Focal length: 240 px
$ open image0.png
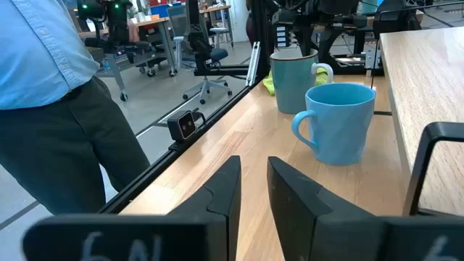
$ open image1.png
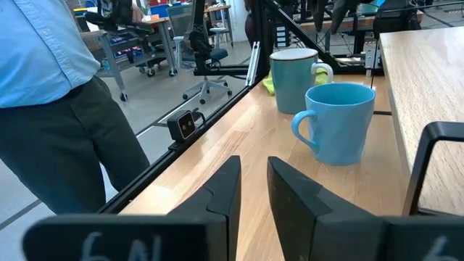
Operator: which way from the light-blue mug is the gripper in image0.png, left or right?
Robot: left
